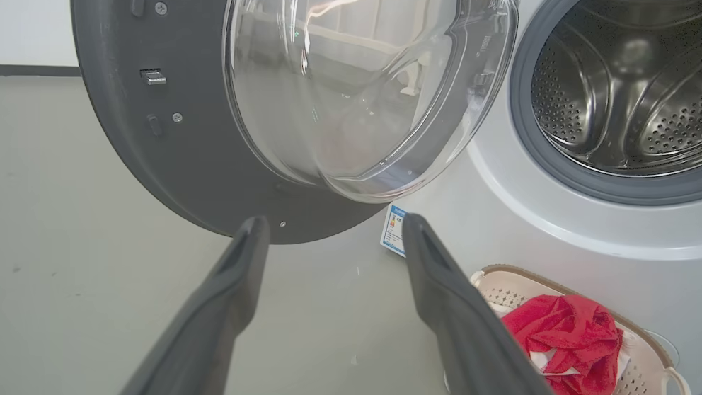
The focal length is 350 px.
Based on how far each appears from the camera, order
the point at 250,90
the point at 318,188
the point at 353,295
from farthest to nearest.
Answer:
the point at 353,295 → the point at 318,188 → the point at 250,90

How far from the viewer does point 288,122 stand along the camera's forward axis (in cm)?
31.1

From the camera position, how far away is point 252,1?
0.802 feet

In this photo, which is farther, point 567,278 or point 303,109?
point 567,278

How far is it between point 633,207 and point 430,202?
0.317 m

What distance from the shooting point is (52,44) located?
107.3 cm

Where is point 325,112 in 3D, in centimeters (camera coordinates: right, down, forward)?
(-2.3, -7.9, 32.0)

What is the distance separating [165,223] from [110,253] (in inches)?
5.40

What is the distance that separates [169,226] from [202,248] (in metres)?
0.121

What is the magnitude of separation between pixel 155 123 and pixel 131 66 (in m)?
0.045

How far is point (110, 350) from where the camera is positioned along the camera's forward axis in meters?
0.557

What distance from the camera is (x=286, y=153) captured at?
330 millimetres

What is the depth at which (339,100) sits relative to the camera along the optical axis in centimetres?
32.2

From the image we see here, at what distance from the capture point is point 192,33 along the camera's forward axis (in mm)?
239

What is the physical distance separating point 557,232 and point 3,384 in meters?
0.917

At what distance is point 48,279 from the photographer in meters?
0.643

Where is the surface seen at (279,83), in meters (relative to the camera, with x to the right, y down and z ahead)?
(-0.059, -0.095, 0.283)

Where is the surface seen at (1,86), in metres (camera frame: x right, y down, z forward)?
(-1.176, -0.376, 1.057)

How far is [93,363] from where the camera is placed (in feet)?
1.752

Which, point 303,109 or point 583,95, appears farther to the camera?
point 583,95

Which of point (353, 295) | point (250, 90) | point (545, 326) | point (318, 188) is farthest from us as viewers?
point (353, 295)

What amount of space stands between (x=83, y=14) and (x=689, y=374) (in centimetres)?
90.1
